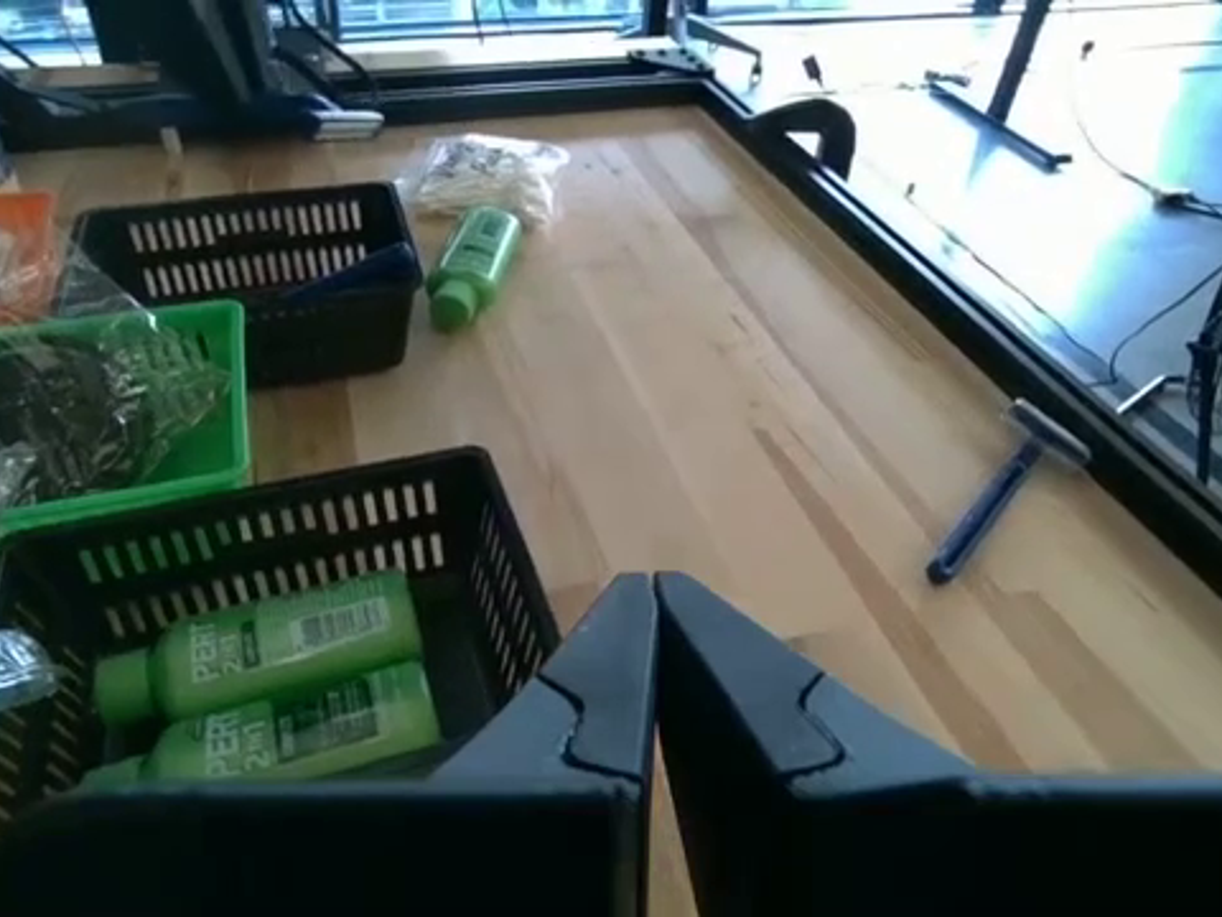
the green shampoo bottle at pixel (x=276, y=648) maximum length: 10 centimeters
nearest pick (the black basket at pixel (x=238, y=245), the green shampoo bottle at pixel (x=276, y=648)): The green shampoo bottle
closer to camera (the green tube at pixel (x=276, y=739) vs the green basket at pixel (x=215, y=329)): The green tube
